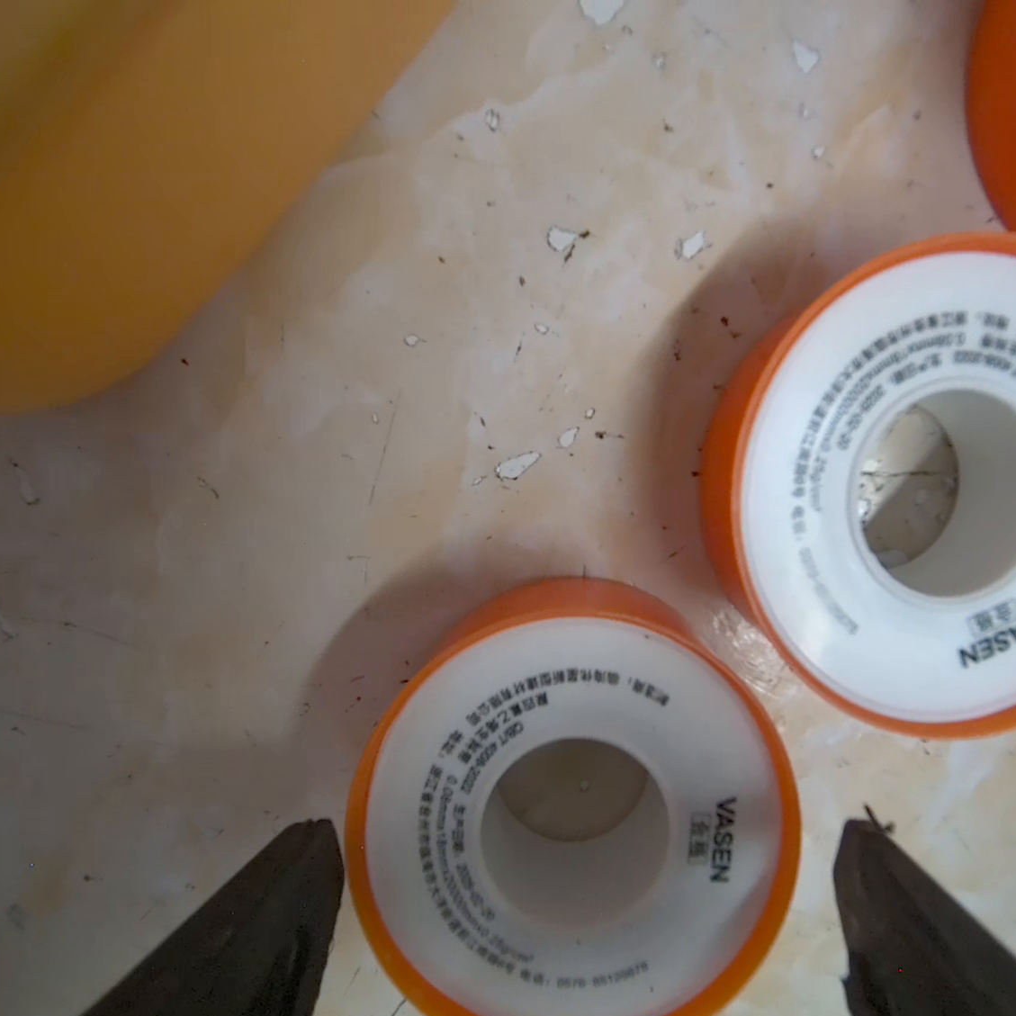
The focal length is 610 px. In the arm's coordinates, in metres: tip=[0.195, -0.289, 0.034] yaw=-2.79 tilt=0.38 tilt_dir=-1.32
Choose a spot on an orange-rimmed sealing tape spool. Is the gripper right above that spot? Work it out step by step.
Orange-rimmed sealing tape spool: at (575, 822)
Going straight down, the gripper lands at: (568, 786)
Error right in the image ≈ 0.002 m
Error up in the image ≈ -0.007 m
Image right, in the arm's axes = (cos(yaw), sin(yaw)) = (cos(-2.79), sin(-2.79)) = (-0.939, -0.344)
Image up, in the arm's axes = (-sin(yaw), cos(yaw)) = (0.344, -0.939)
Move = error right × image right + error up × image up = 0.002 × (-0.939, -0.344) + (-0.007) × (0.344, -0.939) = (-0.004, 0.006) m
Target = tip + move = (0.195, -0.289) + (-0.004, 0.006) = (0.191, -0.283) m
Distance to move = √((-0.004)² + 0.006²) = 0.007 m
Lined up (within 0.02 m)? 0.007 < 0.02, so yes
